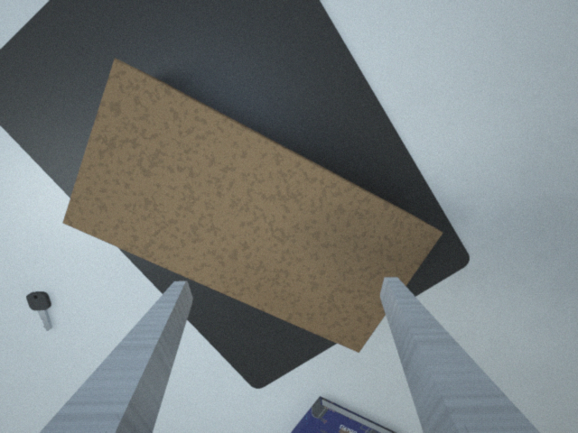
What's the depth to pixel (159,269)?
About 262 mm

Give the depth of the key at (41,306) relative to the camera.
About 269 mm

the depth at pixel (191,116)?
About 176 mm

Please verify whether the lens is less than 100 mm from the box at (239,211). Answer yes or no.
No

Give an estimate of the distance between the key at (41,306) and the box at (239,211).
About 240 mm

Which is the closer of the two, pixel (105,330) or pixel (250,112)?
Pixel (250,112)

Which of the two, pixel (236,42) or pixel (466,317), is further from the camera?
Pixel (466,317)

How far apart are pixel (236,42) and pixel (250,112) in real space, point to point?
About 51 mm

